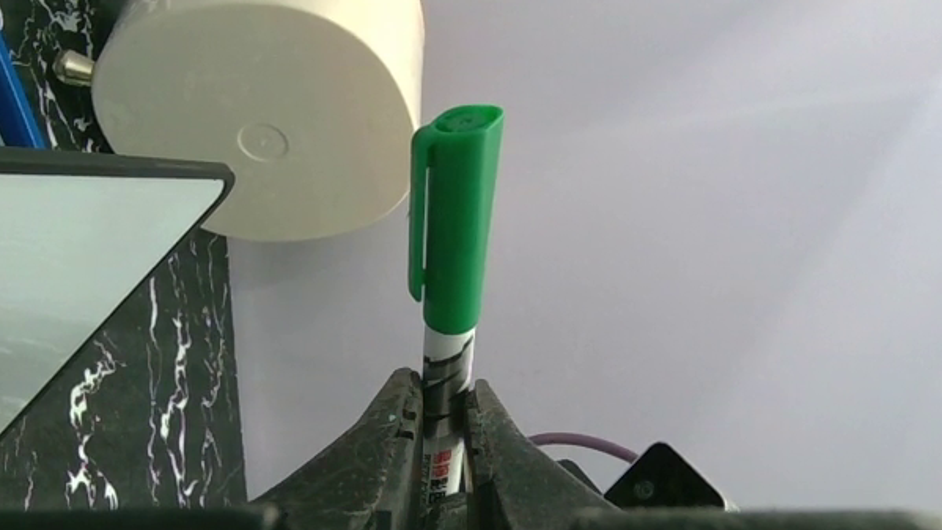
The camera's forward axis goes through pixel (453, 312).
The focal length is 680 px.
Determine the vector, in cm, from the camera's origin to the white barrel, with components along x forward, y right, z down.
46.2, -13.3, -16.6

